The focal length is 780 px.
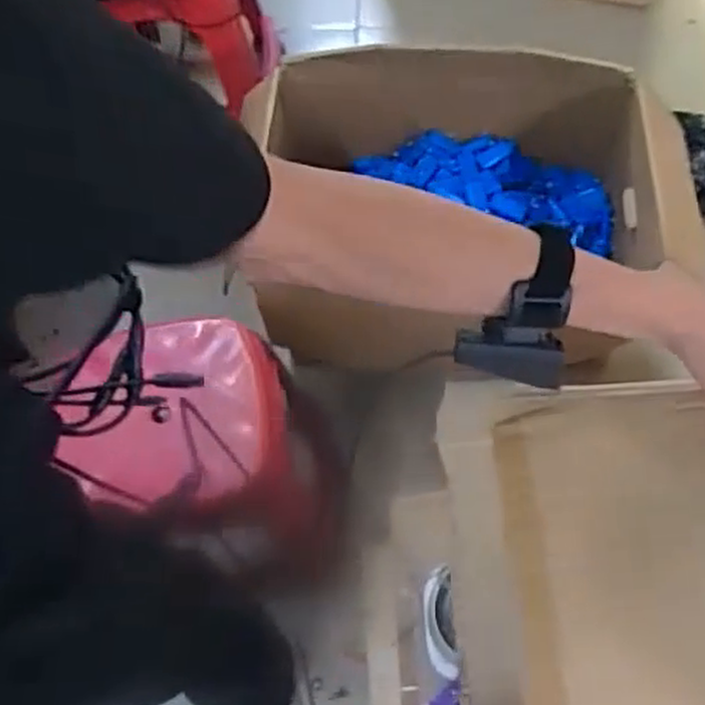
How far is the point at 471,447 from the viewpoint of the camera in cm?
58.5

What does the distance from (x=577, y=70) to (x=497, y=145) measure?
9.42 inches

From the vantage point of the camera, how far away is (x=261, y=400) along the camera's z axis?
43.47 inches

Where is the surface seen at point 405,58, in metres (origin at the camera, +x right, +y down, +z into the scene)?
(0.099, -0.518, 1.364)

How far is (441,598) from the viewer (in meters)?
0.894

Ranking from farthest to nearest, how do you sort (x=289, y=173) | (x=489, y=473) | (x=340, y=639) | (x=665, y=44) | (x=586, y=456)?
(x=665, y=44)
(x=340, y=639)
(x=489, y=473)
(x=586, y=456)
(x=289, y=173)

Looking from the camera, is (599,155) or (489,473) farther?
(599,155)

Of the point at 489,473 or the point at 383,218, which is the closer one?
the point at 383,218

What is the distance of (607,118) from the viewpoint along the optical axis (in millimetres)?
1319

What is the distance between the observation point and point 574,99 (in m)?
1.317

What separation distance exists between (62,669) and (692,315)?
17.85 inches

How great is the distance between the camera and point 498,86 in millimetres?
1360

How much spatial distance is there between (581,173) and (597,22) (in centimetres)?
73.2

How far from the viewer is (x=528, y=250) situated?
0.433 metres

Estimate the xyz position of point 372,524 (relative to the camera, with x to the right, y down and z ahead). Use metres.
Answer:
(0.042, 0.290, 1.342)

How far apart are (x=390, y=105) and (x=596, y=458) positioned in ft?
3.708

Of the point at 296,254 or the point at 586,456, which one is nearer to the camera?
the point at 296,254

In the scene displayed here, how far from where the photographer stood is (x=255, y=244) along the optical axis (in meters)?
0.409

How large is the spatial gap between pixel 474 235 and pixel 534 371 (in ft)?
0.379

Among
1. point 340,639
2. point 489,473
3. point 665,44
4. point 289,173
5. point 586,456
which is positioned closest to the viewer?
point 289,173

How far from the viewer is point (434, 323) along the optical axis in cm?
121.8

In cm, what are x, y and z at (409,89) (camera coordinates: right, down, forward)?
(11.0, -48.2, 141.9)

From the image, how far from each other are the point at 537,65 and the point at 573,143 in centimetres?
17.6
